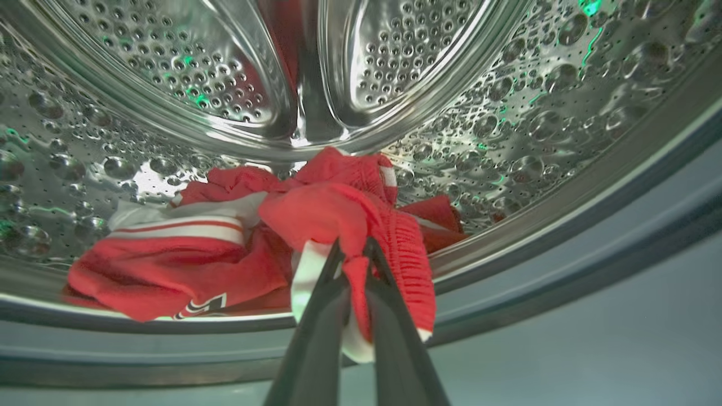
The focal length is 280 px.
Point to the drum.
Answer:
[507,141]

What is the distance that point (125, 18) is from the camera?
228 millimetres

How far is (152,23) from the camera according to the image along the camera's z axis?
0.24 metres

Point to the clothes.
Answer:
[186, 271]
